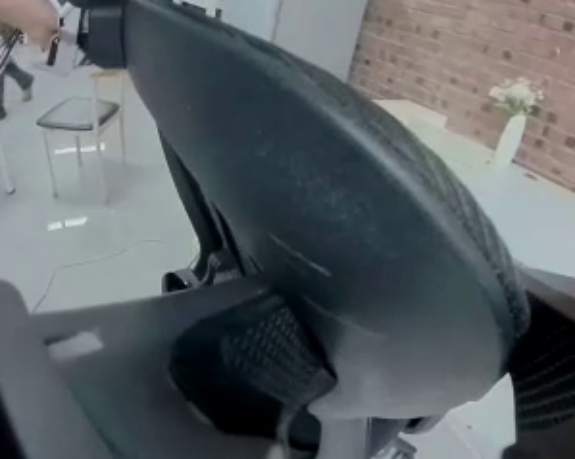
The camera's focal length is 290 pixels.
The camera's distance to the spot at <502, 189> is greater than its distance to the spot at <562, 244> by 20.3 cm.
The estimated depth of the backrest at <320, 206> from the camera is 6.8 cm.
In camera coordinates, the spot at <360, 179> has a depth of 5.9 cm.
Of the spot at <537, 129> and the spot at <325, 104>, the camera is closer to the spot at <325, 104>.
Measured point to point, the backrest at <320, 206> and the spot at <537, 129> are 118.8 cm apart.
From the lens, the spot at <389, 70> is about 125.2 cm away.
